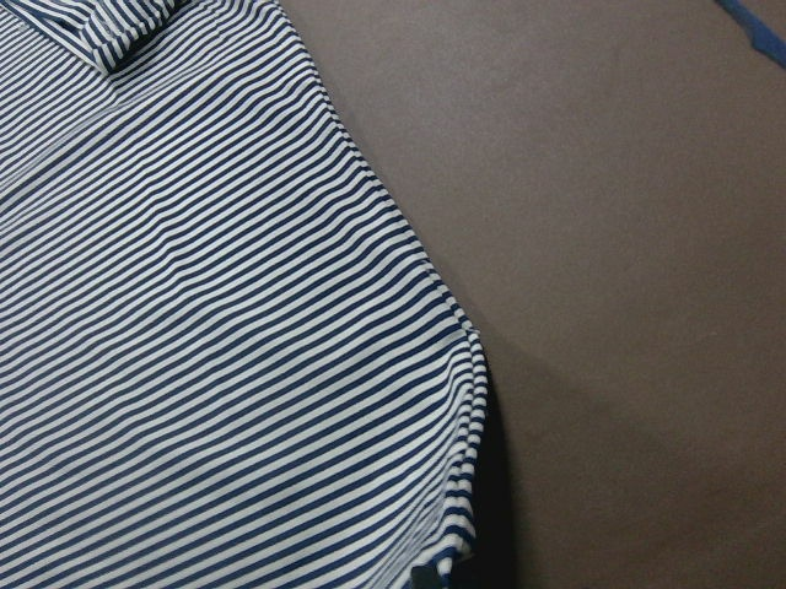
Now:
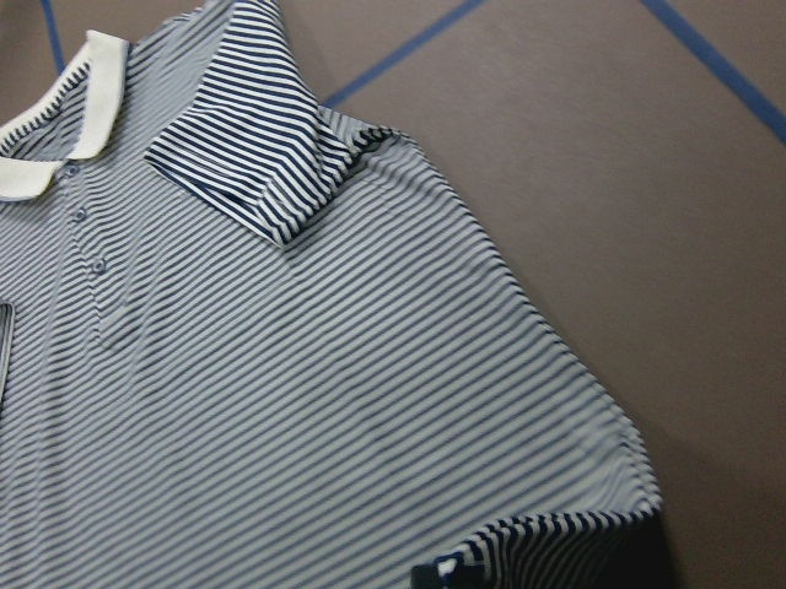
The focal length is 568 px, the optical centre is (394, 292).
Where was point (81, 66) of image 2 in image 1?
out of view
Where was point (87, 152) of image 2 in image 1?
out of view
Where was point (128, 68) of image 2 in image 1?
out of view
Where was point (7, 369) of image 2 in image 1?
out of view
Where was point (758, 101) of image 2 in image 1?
out of view
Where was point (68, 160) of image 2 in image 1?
out of view
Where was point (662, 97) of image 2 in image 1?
out of view
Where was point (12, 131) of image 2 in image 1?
out of view
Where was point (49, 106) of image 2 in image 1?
out of view
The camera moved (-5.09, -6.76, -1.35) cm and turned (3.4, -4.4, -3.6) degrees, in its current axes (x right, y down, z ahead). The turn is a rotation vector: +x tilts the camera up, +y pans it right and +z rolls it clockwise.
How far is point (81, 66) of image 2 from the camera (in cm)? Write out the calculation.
Match in image 1: out of view, so can't triangulate
Depth ≈ 48.9 cm
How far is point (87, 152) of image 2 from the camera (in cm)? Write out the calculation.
Match in image 1: out of view, so can't triangulate
Depth ≈ 45.8 cm
